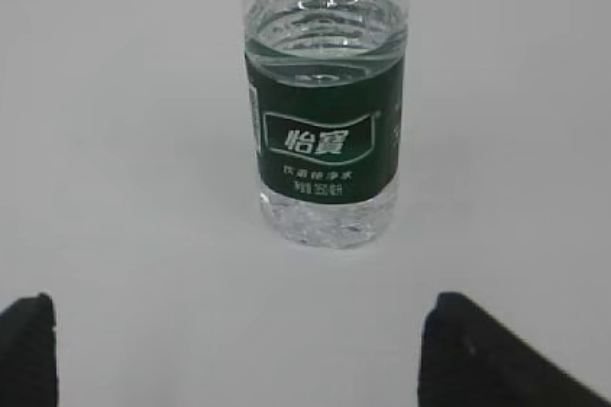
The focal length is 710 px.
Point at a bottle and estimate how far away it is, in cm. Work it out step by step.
Location: (325, 65)
Endpoints: (243, 48), (406, 48)
Span in pixels = 406 - 243 = 163 px
True span ≈ 5.8 cm
Depth = focal length · true span / span in pixels = 710 · 5.8 / 163 = 25.3 cm
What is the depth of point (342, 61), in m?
0.243
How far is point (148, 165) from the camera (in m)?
0.349
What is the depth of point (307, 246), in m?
0.300
